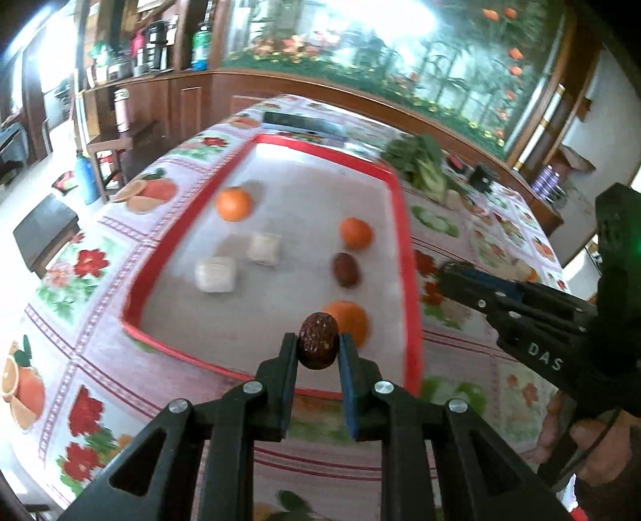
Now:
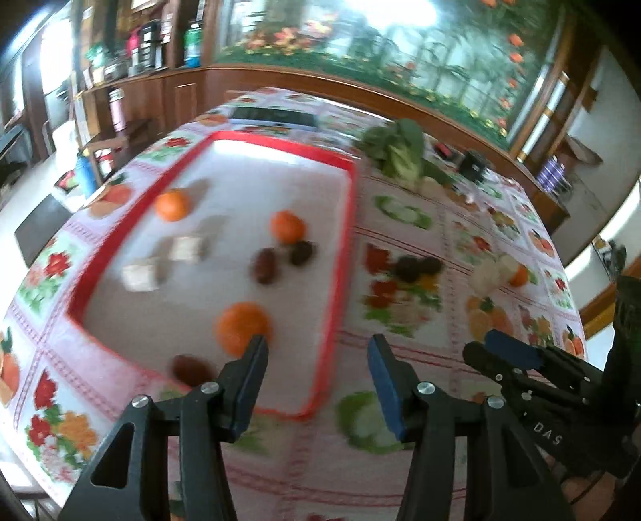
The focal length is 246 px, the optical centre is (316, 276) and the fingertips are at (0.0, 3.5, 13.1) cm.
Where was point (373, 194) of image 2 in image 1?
[410, 204]
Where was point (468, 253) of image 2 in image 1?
[488, 258]
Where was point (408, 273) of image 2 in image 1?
[451, 276]
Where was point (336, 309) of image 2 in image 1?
[412, 307]
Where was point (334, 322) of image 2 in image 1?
[413, 317]
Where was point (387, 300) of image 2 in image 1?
[439, 299]
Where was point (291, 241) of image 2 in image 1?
[359, 245]
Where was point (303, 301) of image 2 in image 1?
[382, 299]
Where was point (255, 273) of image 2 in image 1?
[335, 274]
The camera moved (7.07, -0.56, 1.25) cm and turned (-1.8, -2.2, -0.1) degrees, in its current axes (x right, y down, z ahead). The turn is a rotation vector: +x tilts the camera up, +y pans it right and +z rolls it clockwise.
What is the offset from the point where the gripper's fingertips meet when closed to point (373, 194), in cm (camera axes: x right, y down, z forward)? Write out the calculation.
Same point in image 1: (410, 204)
Lens distortion: too large to triangulate
Depth ≈ 30.2 cm
Right of the camera ≈ 7.5 cm
Down from the camera ≈ -10.6 cm
Offset = (right, down, depth) - fingertips = (7.5, -10.6, 30.2) - (0.0, 3.5, 13.1) = (7.5, -14.1, 17.1) cm
Is that point where the fingertips would close? no
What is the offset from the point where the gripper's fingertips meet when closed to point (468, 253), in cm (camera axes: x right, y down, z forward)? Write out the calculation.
Same point in image 1: (488, 258)
Lens distortion: too large to triangulate
Depth ≈ 28.2 cm
Right of the camera ≈ 20.2 cm
Down from the camera ≈ -3.0 cm
Offset = (right, down, depth) - fingertips = (20.2, -3.0, 28.2) - (0.0, 3.5, 13.1) = (20.2, -6.5, 15.1) cm
Is that point where the fingertips would close? no
